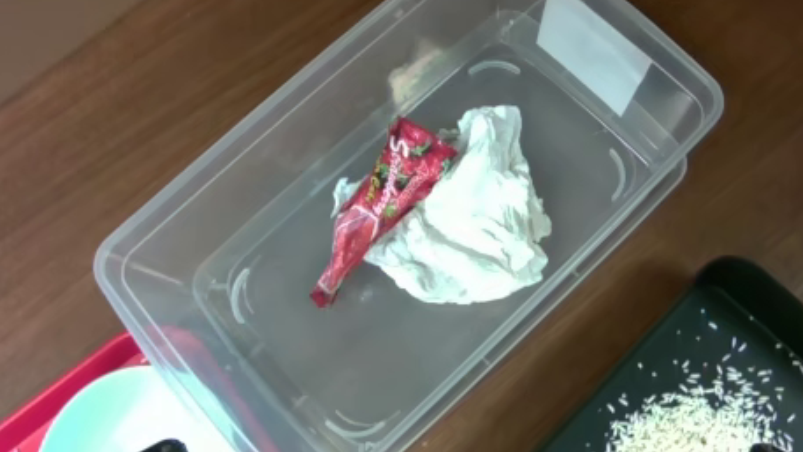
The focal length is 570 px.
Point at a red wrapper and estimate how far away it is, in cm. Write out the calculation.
Position in the image: (413, 162)
Endpoints: (323, 307), (429, 132)
Size in pixels = √((429 - 323)² + (307 - 132)²) = 205 px
Real size ≈ 13.7 cm
Distance = focal length × real size / size in pixels = 570 × 13.7 / 205 = 38.1 cm
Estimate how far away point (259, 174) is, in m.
0.360
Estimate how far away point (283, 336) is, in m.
0.392
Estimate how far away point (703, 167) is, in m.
0.414
